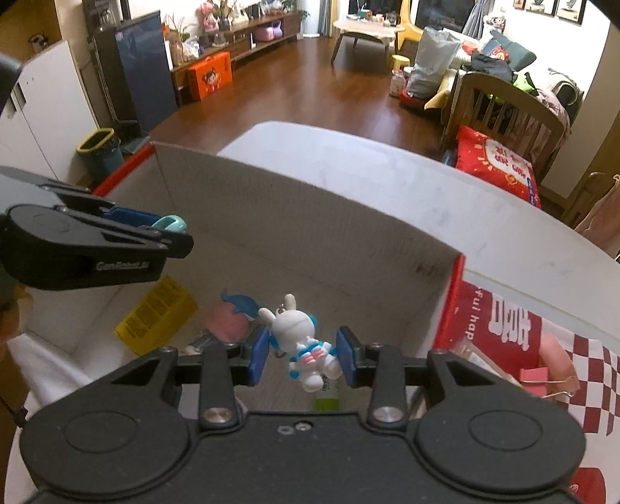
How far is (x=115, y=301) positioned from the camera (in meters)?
0.25

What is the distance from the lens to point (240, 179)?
0.22 m

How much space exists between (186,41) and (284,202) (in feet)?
8.57

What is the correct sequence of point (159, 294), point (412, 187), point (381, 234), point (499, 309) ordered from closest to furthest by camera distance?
point (381, 234) → point (159, 294) → point (499, 309) → point (412, 187)

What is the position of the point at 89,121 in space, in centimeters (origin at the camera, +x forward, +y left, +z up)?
(126.4, 134.3, 90.0)

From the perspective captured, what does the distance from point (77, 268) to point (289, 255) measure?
19.3cm

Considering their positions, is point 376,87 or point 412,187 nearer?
point 412,187

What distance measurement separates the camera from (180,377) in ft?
0.28

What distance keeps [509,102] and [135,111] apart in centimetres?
216.4

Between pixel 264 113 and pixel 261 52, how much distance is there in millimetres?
1699

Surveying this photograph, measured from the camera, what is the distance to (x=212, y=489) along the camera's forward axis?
0.116 feet

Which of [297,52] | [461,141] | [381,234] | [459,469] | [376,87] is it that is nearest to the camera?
[459,469]

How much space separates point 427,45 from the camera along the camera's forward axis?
1.55 meters

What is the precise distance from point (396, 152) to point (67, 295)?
455 millimetres

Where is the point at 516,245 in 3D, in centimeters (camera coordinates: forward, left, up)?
(31.4, -28.8, 2.7)

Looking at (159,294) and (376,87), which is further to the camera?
(376,87)

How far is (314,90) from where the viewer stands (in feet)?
7.11

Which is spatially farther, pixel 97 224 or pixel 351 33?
pixel 351 33

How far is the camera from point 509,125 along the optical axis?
3.799ft

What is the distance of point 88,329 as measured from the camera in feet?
0.76

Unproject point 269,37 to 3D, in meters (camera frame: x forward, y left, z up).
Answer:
(2.633, 0.413, 2.704)

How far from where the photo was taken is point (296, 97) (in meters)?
2.06

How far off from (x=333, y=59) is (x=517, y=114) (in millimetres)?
2290
